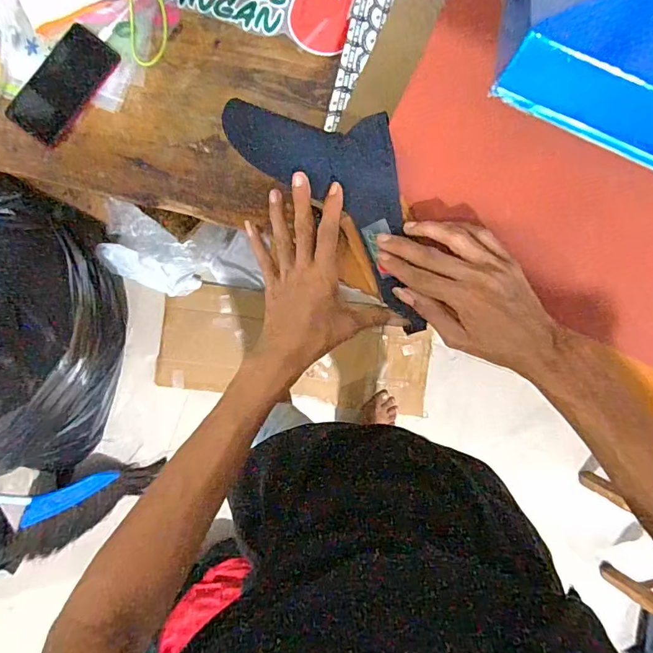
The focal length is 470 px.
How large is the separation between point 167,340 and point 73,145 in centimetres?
76.4

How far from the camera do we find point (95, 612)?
0.304 m

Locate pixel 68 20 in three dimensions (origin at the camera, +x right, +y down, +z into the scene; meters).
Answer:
(-0.343, -0.409, 0.575)

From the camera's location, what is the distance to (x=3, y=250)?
0.643 meters

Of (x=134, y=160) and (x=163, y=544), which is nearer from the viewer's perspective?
(x=163, y=544)

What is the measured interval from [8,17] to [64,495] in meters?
1.126

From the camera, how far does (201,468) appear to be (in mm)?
365

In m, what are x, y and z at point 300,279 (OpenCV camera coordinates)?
(-0.025, -0.045, 0.433)

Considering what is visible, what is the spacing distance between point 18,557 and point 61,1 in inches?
55.66

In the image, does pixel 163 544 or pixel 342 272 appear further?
pixel 342 272

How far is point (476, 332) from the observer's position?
15.40 inches

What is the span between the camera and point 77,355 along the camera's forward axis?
868 mm

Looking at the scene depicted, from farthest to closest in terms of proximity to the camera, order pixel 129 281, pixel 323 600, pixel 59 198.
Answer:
pixel 129 281 → pixel 59 198 → pixel 323 600

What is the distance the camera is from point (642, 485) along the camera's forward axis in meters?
0.352

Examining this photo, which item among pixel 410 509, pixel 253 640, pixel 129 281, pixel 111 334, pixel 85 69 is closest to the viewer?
pixel 253 640

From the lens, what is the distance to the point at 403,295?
1.335 feet

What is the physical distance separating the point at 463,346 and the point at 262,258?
202 millimetres

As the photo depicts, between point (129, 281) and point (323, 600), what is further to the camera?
point (129, 281)

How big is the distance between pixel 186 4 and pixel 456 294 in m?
0.544

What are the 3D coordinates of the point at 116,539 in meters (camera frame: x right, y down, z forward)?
(-0.151, 0.152, 0.337)

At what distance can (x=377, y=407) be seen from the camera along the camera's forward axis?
136.2 cm

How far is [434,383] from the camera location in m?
1.385

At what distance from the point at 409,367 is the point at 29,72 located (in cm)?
111.7
